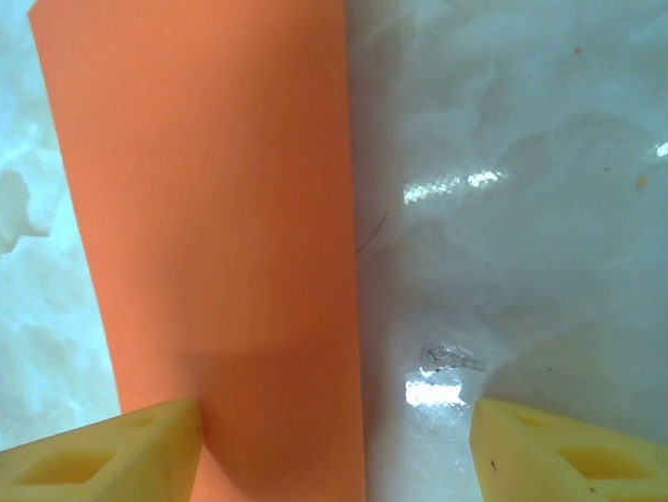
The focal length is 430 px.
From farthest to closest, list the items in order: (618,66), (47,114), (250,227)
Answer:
1. (47,114)
2. (250,227)
3. (618,66)

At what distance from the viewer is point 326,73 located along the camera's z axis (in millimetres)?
89

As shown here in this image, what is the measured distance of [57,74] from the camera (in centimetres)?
10.9

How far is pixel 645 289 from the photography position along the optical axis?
0.076m

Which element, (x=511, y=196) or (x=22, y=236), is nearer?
(x=511, y=196)

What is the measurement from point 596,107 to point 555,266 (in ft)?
0.096

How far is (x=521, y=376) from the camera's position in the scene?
0.290 ft

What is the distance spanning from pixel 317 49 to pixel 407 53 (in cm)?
1.8

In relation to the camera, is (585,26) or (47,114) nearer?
(585,26)

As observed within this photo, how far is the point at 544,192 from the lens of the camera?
8.0 centimetres

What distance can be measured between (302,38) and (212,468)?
10.2 cm

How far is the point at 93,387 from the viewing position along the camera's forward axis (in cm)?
15.3

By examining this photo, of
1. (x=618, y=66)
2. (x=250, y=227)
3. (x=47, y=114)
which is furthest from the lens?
(x=47, y=114)

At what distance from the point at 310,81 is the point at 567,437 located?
0.267 feet

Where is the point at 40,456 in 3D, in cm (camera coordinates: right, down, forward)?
(-4.6, 3.2, 6.6)

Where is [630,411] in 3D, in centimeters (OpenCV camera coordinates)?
(5.7, 3.1, 8.1)

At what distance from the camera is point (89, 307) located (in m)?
0.145

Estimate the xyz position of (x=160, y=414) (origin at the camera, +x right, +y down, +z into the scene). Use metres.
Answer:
(-0.033, 0.031, 0.081)

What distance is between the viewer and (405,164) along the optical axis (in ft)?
0.295

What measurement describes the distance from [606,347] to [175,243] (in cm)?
9.3

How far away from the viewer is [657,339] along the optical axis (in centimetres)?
7.7
